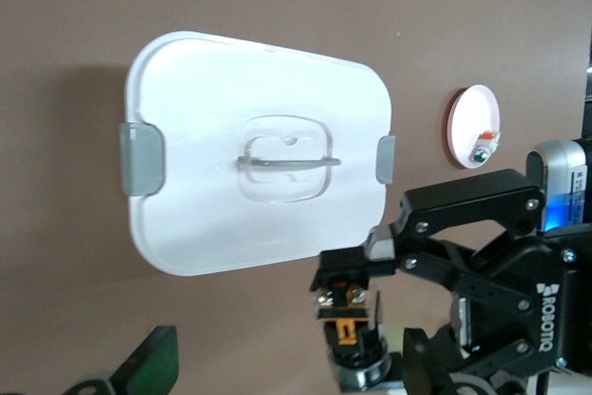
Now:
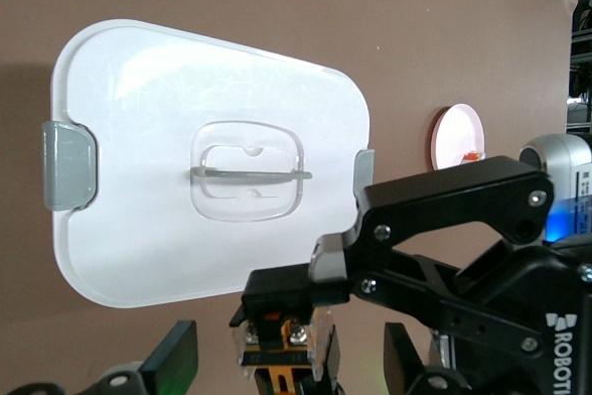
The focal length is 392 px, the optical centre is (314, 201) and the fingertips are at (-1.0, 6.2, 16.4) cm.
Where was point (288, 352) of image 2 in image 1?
[351, 310]
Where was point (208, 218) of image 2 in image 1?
[252, 200]
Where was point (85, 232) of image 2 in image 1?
[156, 214]
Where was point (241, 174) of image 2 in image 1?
[280, 163]
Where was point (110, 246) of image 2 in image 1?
[176, 225]
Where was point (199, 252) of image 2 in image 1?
[245, 229]
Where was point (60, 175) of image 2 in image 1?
[137, 167]
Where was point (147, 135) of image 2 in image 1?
[203, 131]
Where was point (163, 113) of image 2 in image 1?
[216, 111]
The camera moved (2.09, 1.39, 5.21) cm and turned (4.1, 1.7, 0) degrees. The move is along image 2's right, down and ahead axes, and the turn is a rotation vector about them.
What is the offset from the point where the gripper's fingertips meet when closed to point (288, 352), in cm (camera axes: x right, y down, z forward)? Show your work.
Match in image 1: (351, 310)
Lens distortion: small
Without the rotation = (351, 310) rotated by (-4.1, -1.7, 0) degrees = (340, 341)
Disparity in x = 340 − 288 = 52 px
Pixels from centre = 340 − 314 = 26 px
Depth = (focal length × move right − pixels from centre × move ahead) / disparity = (392 × 2.09 − 26 × 5.21) / 52 = (819.28 − 135.46) / 52 = 683.82 / 52 = 13.2 cm
Right of the camera = (x − centre x) × depth / focal length = (288 − 314) × 13.2 / 392 = -0.9 cm
Down from the camera = (y − centre y) × depth / focal length = (352 − 201) × 13.2 / 392 = 5.1 cm
From the fingertips = (right, down, depth) − fingertips = (-0.9, 5.1, 13.2) − (-1.0, 6.2, 16.4) = (0.1, -1.1, -3.2) cm
Would closing now pinch that exact spot? maybe
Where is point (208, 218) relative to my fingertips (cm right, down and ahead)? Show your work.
Match in image 1: (252, 200)
Lens distortion: small
Without the rotation = (252, 200) rotated by (-4.1, -1.7, 0) degrees = (240, 228)
Disparity in x = 240 − 208 = 32 px
Pixels from centre = 240 − 314 = -74 px
Depth = (focal length × move right − pixels from centre × move ahead) / disparity = (392 × 2.09 − (-74) × 5.21) / 32 = (819.28 − (-385.54)) / 32 = 1204.82 / 32 = 37.7 cm
Right of the camera = (x − centre x) × depth / focal length = (208 − 314) × 37.7 / 392 = -10.2 cm
Down from the camera = (y − centre y) × depth / focal length = (218 − 201) × 37.7 / 392 = 1.6 cm
From the fingertips = (right, down, depth) − fingertips = (-10.2, 1.6, 37.7) − (-1.0, 6.2, 16.4) = (-9.2, -4.6, 21.3) cm
Would closing now pinch that exact spot? no
